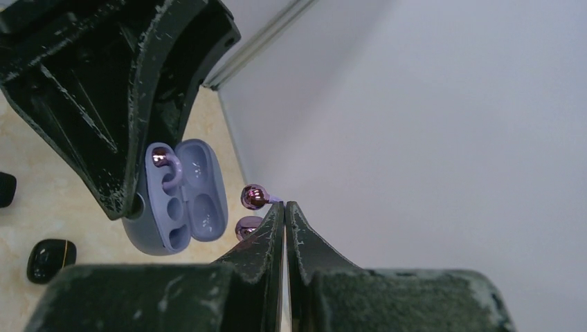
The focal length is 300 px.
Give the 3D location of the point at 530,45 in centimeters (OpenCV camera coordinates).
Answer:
(38.2, -19.8, 47.7)

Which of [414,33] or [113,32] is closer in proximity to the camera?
[113,32]

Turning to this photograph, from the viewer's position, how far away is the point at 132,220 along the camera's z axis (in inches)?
6.22

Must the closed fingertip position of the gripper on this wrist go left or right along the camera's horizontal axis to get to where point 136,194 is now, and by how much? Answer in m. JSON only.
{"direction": "left", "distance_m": 0.079}

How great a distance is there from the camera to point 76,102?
140mm

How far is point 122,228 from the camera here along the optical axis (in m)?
0.453

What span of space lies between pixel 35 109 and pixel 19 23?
0.037 metres

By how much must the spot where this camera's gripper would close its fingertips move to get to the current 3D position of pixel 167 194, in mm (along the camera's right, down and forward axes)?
(-65, -6, 13)

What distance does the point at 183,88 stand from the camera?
7.03 inches

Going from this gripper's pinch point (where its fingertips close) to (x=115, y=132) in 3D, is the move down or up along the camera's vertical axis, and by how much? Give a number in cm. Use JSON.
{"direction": "up", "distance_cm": 3.8}

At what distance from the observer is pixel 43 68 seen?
0.430ft

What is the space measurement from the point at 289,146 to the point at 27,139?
47.0 centimetres

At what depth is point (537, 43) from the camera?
0.473 meters

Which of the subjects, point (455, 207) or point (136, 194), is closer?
point (136, 194)

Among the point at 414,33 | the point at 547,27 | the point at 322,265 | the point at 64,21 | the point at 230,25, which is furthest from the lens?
the point at 414,33

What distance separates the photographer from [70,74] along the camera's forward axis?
0.140 m

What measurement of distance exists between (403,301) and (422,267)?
0.567 metres

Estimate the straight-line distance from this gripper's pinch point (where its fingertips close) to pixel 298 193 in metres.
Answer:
0.539

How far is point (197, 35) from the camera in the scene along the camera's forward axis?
174 millimetres

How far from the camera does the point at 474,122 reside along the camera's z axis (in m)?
0.510

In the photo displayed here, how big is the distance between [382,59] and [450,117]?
18.3 cm

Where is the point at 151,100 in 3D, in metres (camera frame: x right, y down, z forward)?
(-0.070, -0.033, 0.147)

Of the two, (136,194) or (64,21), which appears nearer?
(64,21)

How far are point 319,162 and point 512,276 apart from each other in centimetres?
39.4

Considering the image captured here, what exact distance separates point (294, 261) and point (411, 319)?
53 mm

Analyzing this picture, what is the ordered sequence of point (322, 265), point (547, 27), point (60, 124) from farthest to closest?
point (547, 27) → point (60, 124) → point (322, 265)

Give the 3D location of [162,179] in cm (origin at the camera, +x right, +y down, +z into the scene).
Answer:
(-7.1, 0.6, 16.1)
